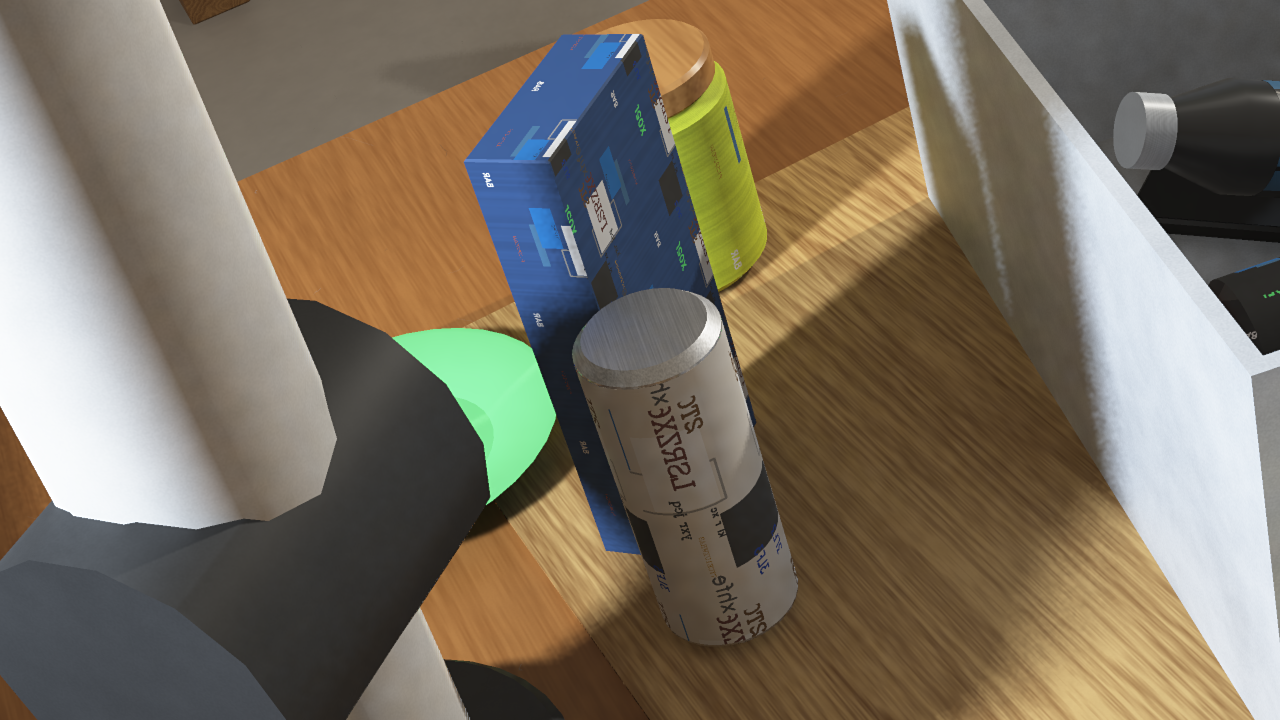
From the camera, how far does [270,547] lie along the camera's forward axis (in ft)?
1.952

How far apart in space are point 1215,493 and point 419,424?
0.245 metres

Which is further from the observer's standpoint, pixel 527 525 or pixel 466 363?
pixel 466 363

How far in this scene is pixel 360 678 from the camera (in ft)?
2.041

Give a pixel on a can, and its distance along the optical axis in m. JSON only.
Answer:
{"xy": [687, 464], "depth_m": 0.728}

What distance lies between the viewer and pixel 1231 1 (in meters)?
0.947

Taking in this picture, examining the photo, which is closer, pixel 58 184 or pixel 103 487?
pixel 58 184

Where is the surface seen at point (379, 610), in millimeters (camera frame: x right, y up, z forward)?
(-77, -74, 623)

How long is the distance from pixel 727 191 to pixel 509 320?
126 mm

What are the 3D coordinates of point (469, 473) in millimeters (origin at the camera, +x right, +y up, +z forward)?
(-53, -35, 661)

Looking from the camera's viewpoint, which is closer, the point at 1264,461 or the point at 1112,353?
the point at 1264,461

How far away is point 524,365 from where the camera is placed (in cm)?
93.3

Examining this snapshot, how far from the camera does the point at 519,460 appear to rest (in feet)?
2.890

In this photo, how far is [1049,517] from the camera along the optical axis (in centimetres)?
79.6

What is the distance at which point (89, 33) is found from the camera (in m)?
0.513

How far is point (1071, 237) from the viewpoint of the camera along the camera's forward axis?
0.726 m

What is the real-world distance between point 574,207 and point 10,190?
253 millimetres

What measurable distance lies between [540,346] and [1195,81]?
0.366 m
